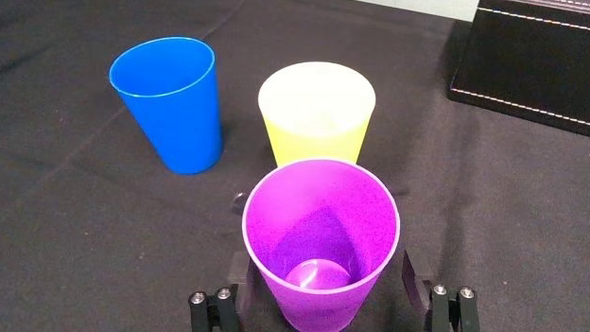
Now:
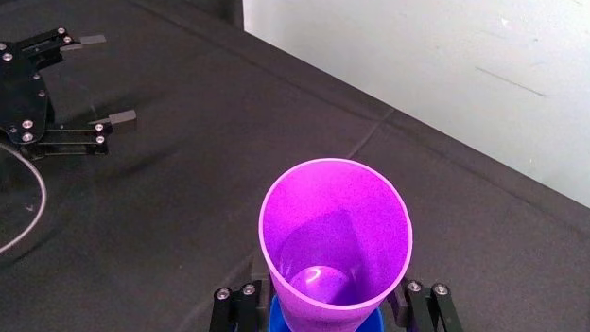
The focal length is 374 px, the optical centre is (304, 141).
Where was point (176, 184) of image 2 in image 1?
[55, 71]
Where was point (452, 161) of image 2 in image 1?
[317, 6]
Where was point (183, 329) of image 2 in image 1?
[73, 160]
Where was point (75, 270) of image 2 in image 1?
out of view
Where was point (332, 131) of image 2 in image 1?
[205, 8]
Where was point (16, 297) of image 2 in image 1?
out of view
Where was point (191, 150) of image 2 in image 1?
[68, 46]
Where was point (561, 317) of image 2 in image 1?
[412, 81]
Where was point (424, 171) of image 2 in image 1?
[292, 18]
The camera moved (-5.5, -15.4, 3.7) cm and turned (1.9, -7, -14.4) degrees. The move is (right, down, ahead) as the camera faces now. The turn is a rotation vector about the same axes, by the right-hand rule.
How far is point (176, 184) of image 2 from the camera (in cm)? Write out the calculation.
Same point in image 1: (55, 71)
Lens distortion: small
With the camera's turn undone = (55, 71) rotated by (-1.9, 7, 14.4) degrees = (139, 38)
Disparity in y = 38 - 184 = -146 px
Pixels from centre = 38 - 141 = -103 px
Depth = (focal length × move down - pixels from centre × move ahead) / disparity = (374 × (-15.4) - (-103) × 3.7) / (-146) = (-5759.6 - (-381.1)) / (-146) = -5378.5 / (-146) = 36.8 cm
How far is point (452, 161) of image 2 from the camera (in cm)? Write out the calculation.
Same point in image 1: (317, 6)
Lens distortion: small
With the camera's turn undone = (317, 6) rotated by (-1.9, 7, 14.4) degrees = (394, 31)
Disparity in y = 31 - 161 = -130 px
Pixels from centre = 31 - 141 = -110 px
Depth = (focal length × move down - pixels from centre × move ahead) / disparity = (374 × (-15.4) - (-110) × 3.7) / (-130) = (-5759.6 - (-407)) / (-130) = -5352.6 / (-130) = 41.2 cm
